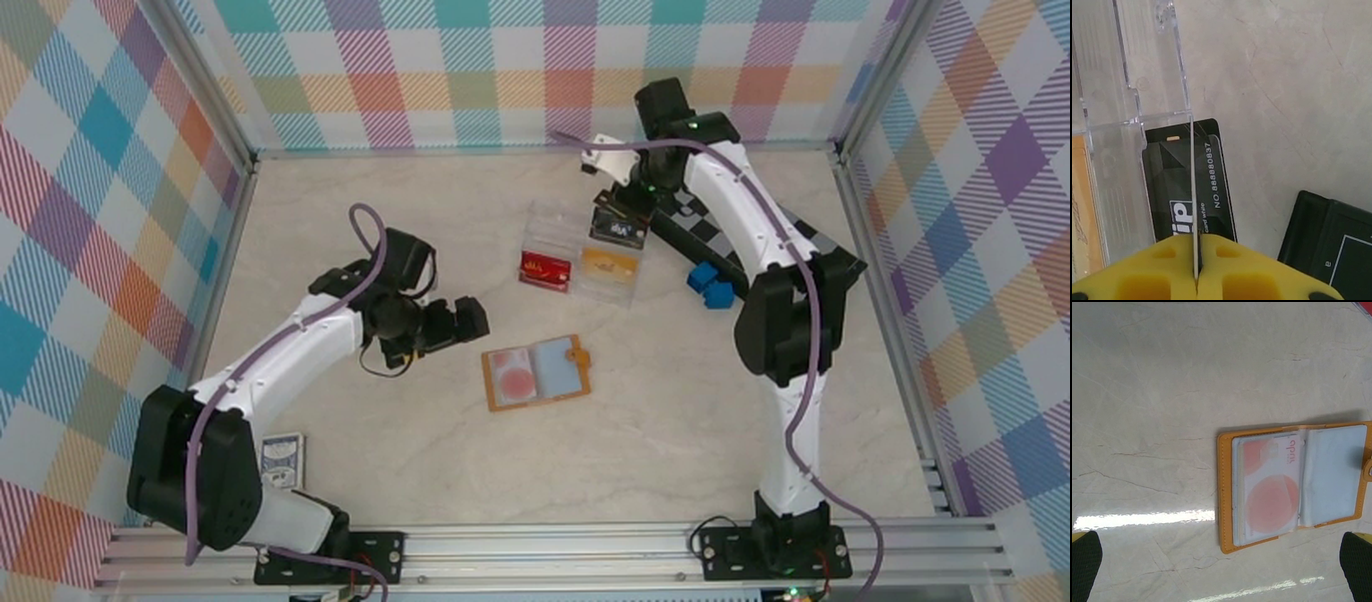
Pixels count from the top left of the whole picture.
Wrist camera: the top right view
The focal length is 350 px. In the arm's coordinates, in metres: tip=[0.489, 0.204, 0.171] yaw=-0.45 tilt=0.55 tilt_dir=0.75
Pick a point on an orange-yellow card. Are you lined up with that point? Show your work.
Orange-yellow card: at (1078, 202)
Going straight down, the gripper lands at: (1147, 186)
Error right in the image ≈ -0.047 m
Error up in the image ≈ -0.009 m
Image right, in the arm's axes = (cos(yaw), sin(yaw)) = (cos(-0.45), sin(-0.45)) = (0.900, -0.435)
Image up, in the arm's axes = (-sin(yaw), cos(yaw)) = (0.435, 0.900)
Move = error right * image right + error up * image up = -0.047 * (0.900, -0.435) + (-0.009) * (0.435, 0.900) = (-0.046, 0.012) m
Target = tip + move = (0.489, 0.204) + (-0.046, 0.012) = (0.443, 0.216) m
Distance to move = sqrt((-0.046)^2 + 0.012^2) = 0.048 m
Lined up (within 0.02 m)? 0.048 >= 0.02, so no
